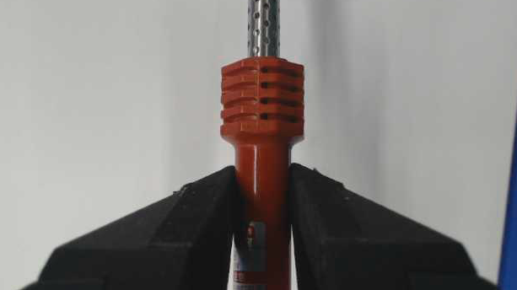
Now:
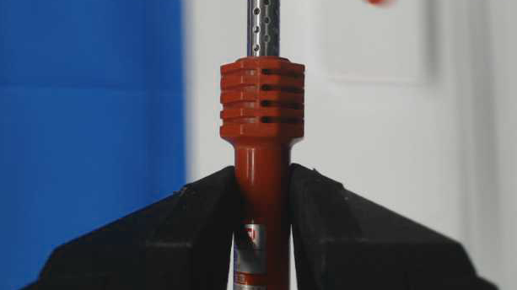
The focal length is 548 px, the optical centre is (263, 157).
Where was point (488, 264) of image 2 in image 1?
hidden
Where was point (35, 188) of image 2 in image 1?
out of view
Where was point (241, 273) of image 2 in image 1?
moved
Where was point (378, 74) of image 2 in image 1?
out of view
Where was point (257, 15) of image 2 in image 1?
moved
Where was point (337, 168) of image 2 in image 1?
[171, 118]
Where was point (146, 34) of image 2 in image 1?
out of view
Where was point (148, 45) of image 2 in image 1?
out of view
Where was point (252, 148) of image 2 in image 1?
moved
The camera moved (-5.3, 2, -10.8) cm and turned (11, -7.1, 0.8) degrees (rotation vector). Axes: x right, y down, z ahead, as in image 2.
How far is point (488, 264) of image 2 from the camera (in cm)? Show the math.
Same point in image 1: hidden, so can't triangulate
Depth by eye: about 31.8 cm
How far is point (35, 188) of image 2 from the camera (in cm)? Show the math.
Same point in image 1: out of view, so can't triangulate
Depth by eye: about 36.0 cm
